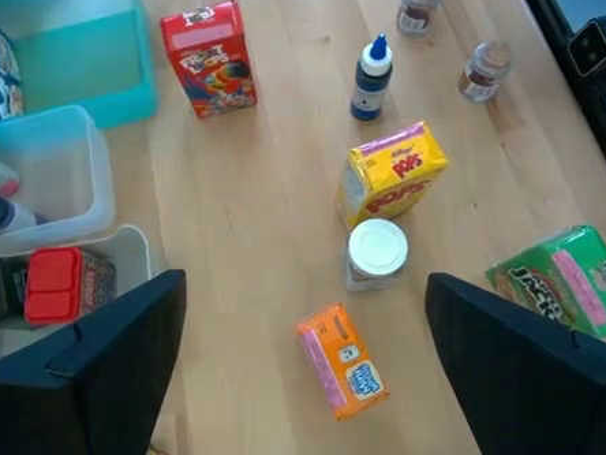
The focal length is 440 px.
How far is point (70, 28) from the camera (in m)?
0.576
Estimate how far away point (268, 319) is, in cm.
43.8
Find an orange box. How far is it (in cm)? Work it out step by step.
Position in the image: (333, 345)
Opposite edges: (316, 313), (364, 408)
Size in the image = sqrt((364 - 316)^2 + (408 - 313)^2) = 106 px
Physical size ≈ 7.0 cm
Distance from the camera = focal length * physical size / size in the image = 440 * 7.0 / 106 = 29.1 cm
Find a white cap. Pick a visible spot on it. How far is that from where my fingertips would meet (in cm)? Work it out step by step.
Where the fingertips would meet: pixel (304, 291), depth ≈ 11.0 cm
White cap: pixel (376, 242), depth ≈ 34.2 cm
Ahead = object depth - fingertip depth = 34.2 - 11.0 = 23.2 cm
Right of the fingertips ≈ 7.7 cm
Down from the fingertips ≈ 0.3 cm
Straight-line distance = sqrt(ahead^2 + right^2 + down^2) = sqrt(23.2^2 + 7.7^2 + 0.3^2) = 24.4 cm
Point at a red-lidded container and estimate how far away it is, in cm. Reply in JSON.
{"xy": [73, 276], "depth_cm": 38.4}
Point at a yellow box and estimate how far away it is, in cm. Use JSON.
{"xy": [393, 166], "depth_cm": 34.0}
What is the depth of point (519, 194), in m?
0.451
